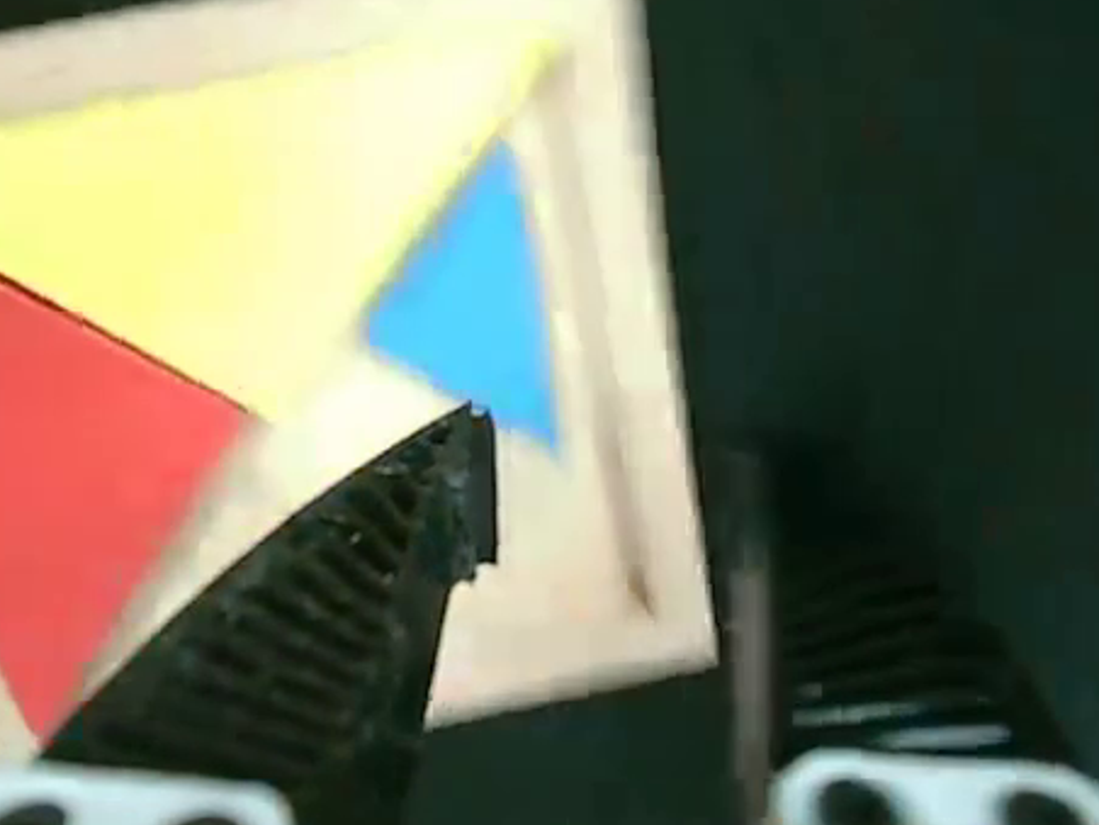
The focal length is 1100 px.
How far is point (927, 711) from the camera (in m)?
0.086
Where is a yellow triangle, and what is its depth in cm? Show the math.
Location: (224, 220)
Edge pixels: (179, 94), (237, 400)
Size in the image = sqrt((237 - 179)^2 + (400 - 94)^2) = 311 px
True size: about 4.6 cm
Distance from the camera = focal length * true size / size in the image = 1100 * 4.6 / 311 = 16.3 cm
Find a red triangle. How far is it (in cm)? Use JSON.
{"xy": [57, 451], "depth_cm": 16.4}
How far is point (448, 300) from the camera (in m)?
0.168
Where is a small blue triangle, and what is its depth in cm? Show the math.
Location: (460, 317)
Edge pixels: (368, 321), (541, 294)
Size in the image = sqrt((541 - 368)^2 + (321 - 294)^2) = 175 px
True size: about 2.7 cm
Distance from the camera = focal length * true size / size in the image = 1100 * 2.7 / 175 = 17.0 cm
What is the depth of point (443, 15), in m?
0.152
